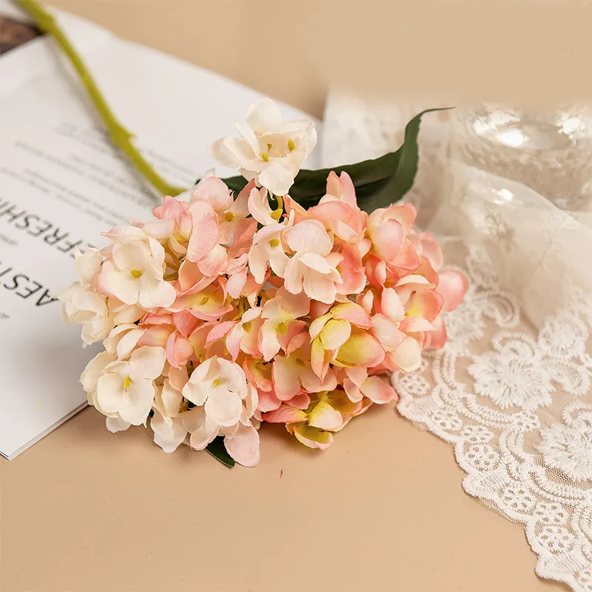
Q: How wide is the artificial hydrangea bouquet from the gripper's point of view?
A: 167 millimetres
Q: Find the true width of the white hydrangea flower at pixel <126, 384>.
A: 38 millimetres
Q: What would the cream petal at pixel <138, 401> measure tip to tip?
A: 20 millimetres
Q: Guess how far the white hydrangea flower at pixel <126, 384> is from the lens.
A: 480 millimetres
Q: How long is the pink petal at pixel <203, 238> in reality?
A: 21 millimetres
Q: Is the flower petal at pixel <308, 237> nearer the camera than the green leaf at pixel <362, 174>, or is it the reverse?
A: the flower petal
